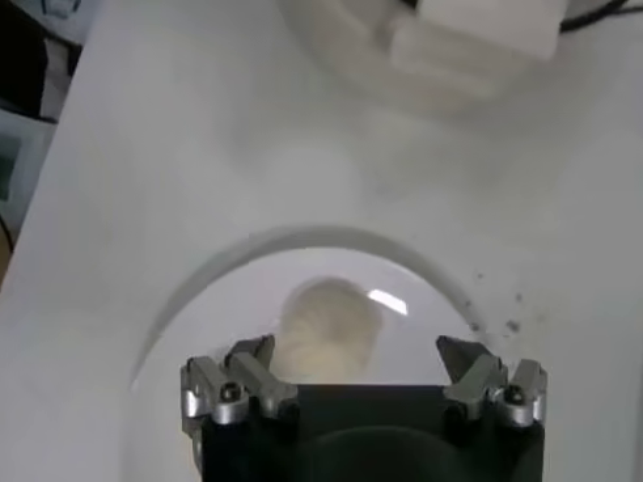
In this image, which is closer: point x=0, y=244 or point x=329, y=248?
point x=329, y=248
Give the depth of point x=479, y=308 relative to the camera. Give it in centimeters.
around 39.0 cm
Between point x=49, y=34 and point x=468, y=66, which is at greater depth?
point x=49, y=34
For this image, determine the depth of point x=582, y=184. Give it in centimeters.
around 41.7 cm
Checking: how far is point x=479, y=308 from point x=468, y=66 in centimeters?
around 21.2 cm
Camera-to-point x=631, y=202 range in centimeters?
around 42.2 cm
